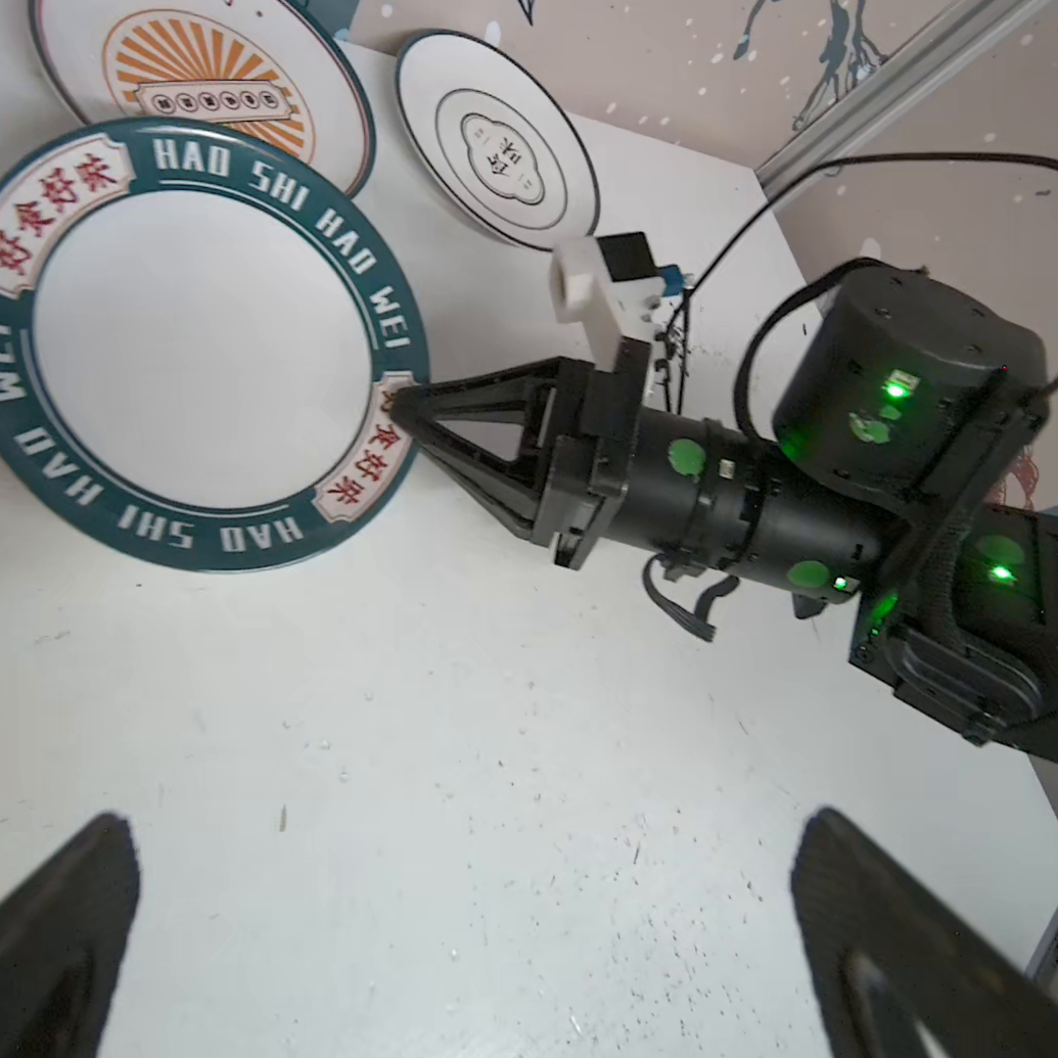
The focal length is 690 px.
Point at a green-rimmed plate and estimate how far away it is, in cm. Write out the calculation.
Position in the image: (191, 333)
Edges: (142, 557), (231, 130)
Apparent size = √((231 − 142)² + (557 − 130)²) = 436 px
True size ≈ 18.2 cm
Distance = focal length × true size ÷ apparent size = 690 × 18.2 ÷ 436 = 28.8 cm
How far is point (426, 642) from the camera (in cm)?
33.0
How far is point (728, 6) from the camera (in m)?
0.586
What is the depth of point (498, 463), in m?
0.287
